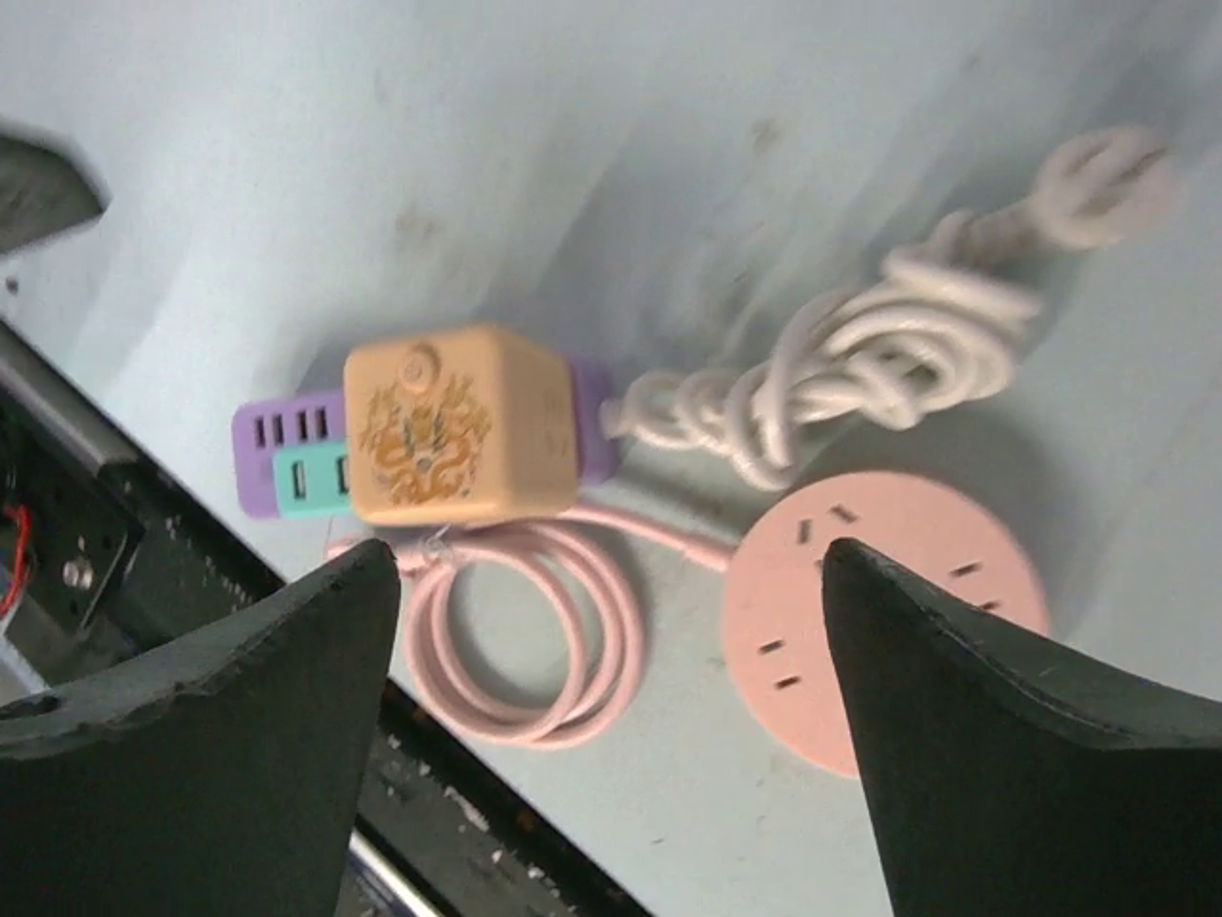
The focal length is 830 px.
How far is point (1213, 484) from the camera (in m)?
0.256
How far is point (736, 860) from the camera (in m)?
0.309
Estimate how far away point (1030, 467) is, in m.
0.273
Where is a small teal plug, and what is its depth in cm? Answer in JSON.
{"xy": [308, 467], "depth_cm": 27.6}
